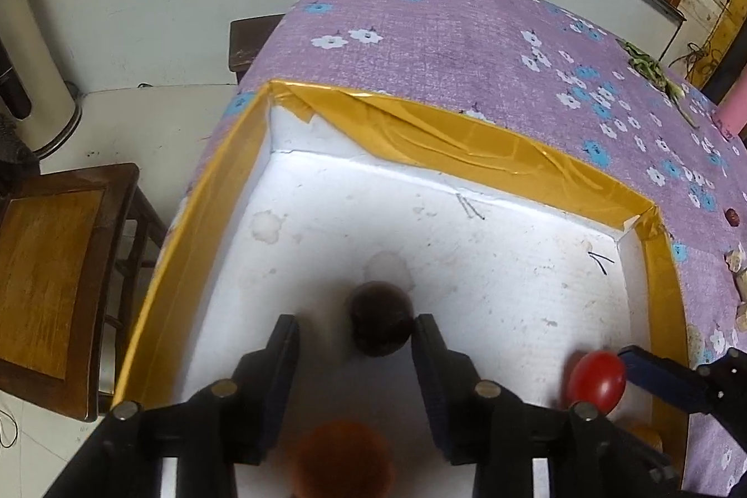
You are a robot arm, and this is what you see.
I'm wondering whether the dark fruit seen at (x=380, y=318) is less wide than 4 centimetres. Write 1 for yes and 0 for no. 1
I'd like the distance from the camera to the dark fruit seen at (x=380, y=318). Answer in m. 0.12 metres
